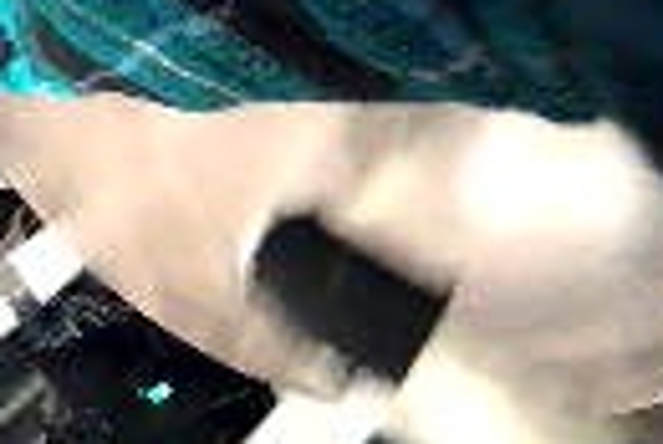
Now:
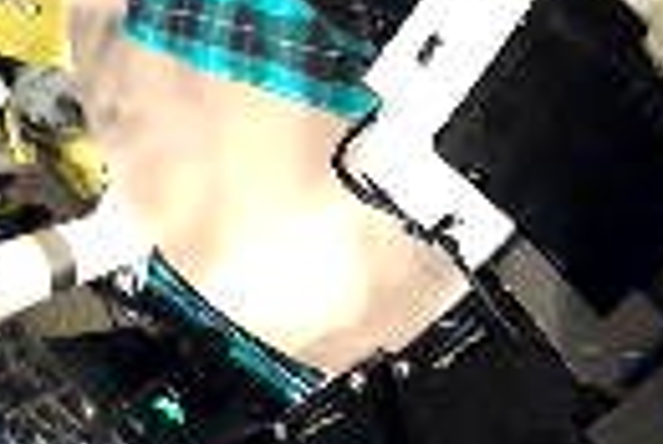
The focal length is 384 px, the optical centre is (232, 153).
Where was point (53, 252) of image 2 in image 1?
[7, 283]
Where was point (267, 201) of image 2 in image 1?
[100, 209]
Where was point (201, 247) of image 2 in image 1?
[94, 255]
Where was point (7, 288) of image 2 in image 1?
out of view
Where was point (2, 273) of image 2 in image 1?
out of view
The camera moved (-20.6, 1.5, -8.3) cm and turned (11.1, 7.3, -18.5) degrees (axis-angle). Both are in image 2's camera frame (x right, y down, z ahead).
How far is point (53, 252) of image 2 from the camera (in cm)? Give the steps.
Match in image 1: (7, 283)
Lens distortion: too large to triangulate
Estimated depth ≈ 50.4 cm
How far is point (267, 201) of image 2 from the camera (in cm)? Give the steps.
Match in image 1: (100, 209)
Lens distortion: small
Corrected for the turn = (100, 209) rotated by (-11.1, -7.3, 18.5) degrees = (12, 234)
Shift in x = 12 - 267 = -255 px
Pixels from centre = 12 - 232 = -220 px
Depth = (focal length × move right - pixels from centre × move ahead) / shift = (384 × (-20.6) - (-220) × (-8.3)) / (-255) = (-7910.4 - 1826) / (-255) = -9736.4 / (-255) = 38.2 cm
